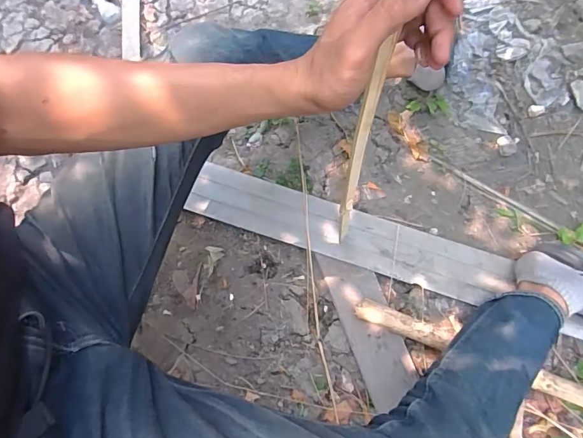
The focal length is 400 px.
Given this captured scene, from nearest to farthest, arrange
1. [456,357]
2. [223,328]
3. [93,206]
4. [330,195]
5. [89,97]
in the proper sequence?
[89,97]
[93,206]
[456,357]
[223,328]
[330,195]

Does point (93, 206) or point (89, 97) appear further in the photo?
point (93, 206)

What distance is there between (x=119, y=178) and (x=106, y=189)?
21 mm

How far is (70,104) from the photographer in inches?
12.59

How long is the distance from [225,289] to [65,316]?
0.35 meters

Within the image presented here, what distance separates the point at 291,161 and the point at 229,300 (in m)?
0.31

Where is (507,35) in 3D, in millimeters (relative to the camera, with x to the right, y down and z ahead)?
(478, -404, 916)

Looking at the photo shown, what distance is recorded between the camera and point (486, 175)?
2.789ft

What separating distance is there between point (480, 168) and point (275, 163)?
428mm

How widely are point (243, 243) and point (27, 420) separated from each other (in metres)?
0.49

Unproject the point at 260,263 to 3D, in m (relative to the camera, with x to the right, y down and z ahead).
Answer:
(-0.063, 0.089, 0.806)

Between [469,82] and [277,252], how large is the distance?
22.06 inches

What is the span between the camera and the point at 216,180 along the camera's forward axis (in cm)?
81.2

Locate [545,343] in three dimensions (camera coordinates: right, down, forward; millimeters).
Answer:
(386, 190, 617)

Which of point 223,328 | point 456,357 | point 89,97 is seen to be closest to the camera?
point 89,97

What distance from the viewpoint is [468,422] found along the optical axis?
47.2 cm

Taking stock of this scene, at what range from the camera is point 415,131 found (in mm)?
879

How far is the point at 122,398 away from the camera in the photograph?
1.346 feet

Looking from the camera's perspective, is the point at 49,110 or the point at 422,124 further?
the point at 422,124

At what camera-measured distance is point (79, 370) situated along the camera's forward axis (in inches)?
15.98

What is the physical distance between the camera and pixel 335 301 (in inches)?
30.43

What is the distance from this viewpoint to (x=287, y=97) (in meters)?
0.32

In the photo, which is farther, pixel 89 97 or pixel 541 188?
pixel 541 188
